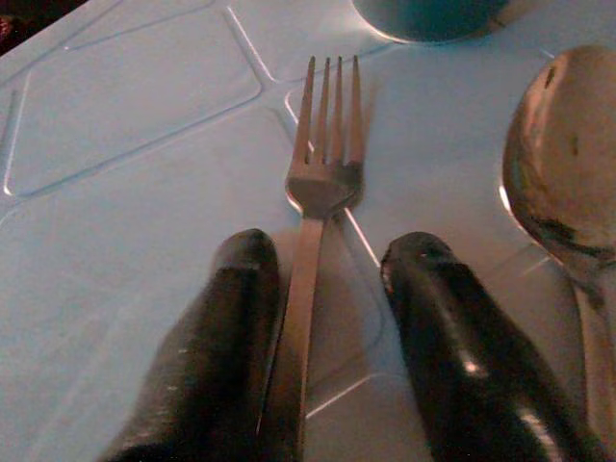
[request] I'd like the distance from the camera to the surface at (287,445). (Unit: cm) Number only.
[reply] 7.7
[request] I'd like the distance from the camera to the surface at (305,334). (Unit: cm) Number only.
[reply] 9.3
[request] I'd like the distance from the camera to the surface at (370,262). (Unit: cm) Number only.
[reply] 10.1
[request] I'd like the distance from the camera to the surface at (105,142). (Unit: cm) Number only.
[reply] 13.7
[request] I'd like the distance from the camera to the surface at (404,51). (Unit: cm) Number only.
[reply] 14.3
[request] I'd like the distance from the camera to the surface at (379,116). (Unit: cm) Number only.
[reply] 12.8
